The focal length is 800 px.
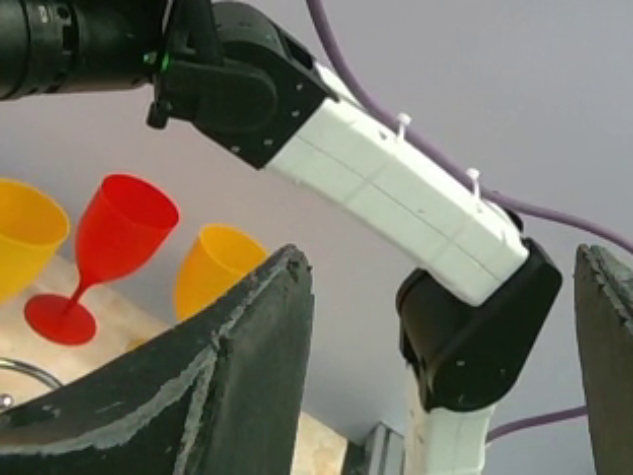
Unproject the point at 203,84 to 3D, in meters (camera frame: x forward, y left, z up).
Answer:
(0.382, 0.052, 0.073)

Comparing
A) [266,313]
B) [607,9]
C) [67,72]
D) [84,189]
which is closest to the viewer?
[266,313]

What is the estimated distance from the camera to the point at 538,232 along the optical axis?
3.015 ft

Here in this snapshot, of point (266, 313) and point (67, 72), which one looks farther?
point (67, 72)

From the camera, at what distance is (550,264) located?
491 millimetres

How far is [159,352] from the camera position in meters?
0.099

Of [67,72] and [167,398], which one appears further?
[67,72]

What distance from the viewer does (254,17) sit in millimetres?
423

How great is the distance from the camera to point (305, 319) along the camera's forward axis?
0.484 feet

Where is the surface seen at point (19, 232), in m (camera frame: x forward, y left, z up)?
(0.736, 0.255, 0.007)

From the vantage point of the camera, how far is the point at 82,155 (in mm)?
985

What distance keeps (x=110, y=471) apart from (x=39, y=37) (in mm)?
324

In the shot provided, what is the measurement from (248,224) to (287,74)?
58.5 cm

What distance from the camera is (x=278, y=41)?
419mm

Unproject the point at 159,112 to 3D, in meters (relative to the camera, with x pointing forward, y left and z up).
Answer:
(0.390, 0.074, 0.060)

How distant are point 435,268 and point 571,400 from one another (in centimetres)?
59.1

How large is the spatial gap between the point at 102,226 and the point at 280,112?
0.432 meters

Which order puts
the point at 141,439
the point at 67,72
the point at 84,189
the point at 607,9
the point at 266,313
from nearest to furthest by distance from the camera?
the point at 141,439
the point at 266,313
the point at 67,72
the point at 607,9
the point at 84,189

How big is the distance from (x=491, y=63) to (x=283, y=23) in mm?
237

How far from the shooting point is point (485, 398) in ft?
1.777

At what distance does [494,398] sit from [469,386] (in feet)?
0.080

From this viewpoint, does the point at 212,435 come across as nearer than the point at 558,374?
Yes

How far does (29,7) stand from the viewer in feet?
1.149
